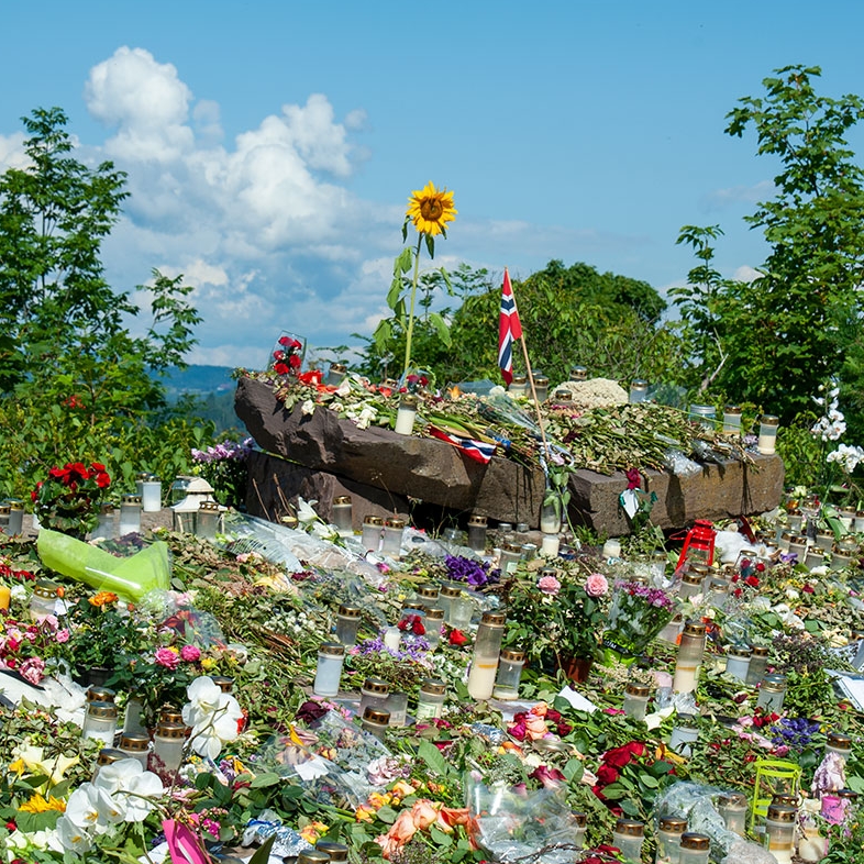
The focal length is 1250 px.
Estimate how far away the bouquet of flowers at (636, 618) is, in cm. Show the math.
Opposite edges: (651, 586), (627, 654)
Physical span ~ 31.8 cm
Span in pixels = sqrt((651 - 627)**2 + (654 - 586)**2) = 72 px
Depth = focal length * physical span / span in pixels = 1250 * 31.8 / 72 = 552.1 cm
